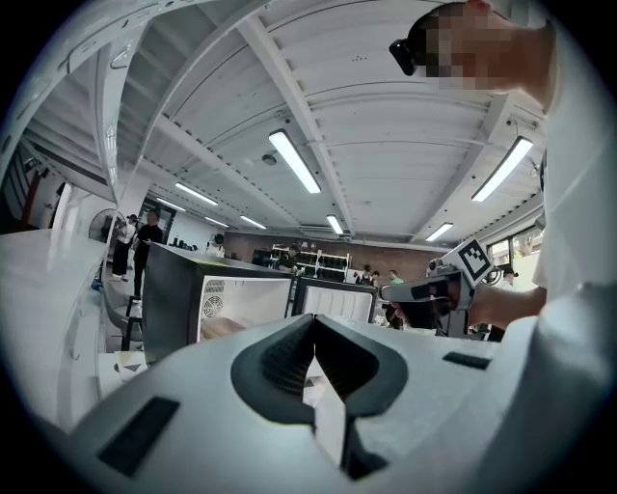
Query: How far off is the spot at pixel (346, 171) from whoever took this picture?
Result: 2.19 meters
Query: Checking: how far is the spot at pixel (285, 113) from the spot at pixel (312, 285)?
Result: 1.87 meters
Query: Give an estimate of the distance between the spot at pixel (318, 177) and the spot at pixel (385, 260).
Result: 3.47 meters
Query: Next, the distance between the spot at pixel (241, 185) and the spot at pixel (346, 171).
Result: 2.24 meters
